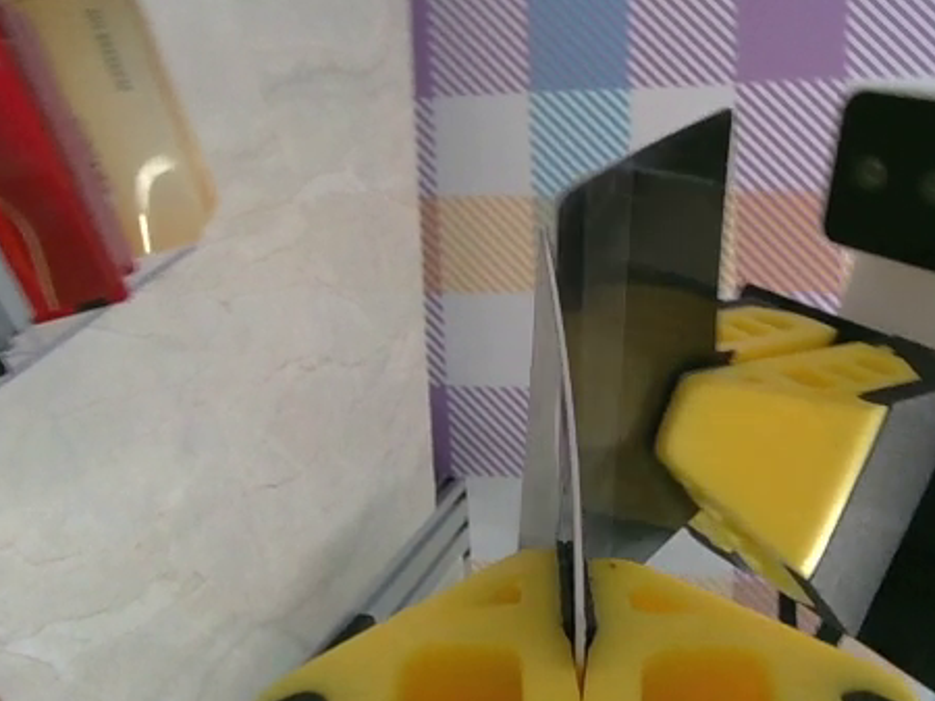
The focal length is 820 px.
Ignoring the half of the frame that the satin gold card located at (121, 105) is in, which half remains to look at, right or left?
right

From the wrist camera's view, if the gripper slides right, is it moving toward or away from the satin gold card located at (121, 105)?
away from

